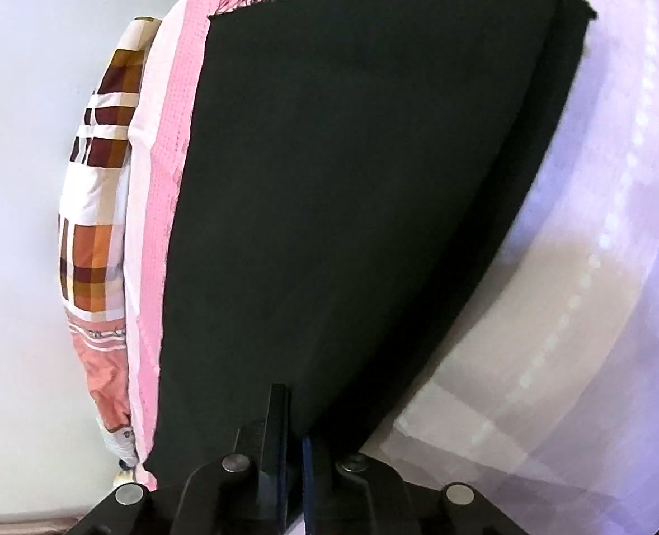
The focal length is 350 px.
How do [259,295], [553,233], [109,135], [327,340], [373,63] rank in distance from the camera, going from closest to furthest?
[553,233] < [373,63] < [327,340] < [259,295] < [109,135]

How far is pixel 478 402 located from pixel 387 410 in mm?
29

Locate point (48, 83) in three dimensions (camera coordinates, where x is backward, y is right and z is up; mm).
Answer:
(-418, -511, 378)

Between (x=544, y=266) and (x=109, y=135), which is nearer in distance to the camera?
(x=544, y=266)

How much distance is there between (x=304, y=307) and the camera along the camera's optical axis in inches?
4.78

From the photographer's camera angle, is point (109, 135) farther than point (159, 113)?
Yes

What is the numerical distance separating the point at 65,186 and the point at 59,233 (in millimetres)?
94

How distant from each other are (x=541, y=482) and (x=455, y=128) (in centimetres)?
9.3

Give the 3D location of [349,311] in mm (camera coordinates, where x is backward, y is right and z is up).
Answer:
(-104, 6, -13)

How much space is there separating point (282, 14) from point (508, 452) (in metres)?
0.17

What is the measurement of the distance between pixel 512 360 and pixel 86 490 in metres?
1.51

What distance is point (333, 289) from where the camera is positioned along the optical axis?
0.360ft

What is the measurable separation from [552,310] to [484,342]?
0.02 meters

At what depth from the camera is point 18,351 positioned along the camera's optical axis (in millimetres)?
572

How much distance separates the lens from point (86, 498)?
885mm

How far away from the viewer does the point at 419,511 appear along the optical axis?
5.9 centimetres

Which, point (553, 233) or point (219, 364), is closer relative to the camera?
point (553, 233)

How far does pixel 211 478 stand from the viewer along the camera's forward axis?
0.210ft

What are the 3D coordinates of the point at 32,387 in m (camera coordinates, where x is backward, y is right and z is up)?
(-0.626, -0.798, -0.302)

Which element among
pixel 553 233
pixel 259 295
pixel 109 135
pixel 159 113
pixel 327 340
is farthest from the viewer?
pixel 109 135

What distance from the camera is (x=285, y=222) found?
0.411 feet

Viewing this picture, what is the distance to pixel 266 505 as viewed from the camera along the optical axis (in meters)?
0.06

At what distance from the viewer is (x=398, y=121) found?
0.289 feet
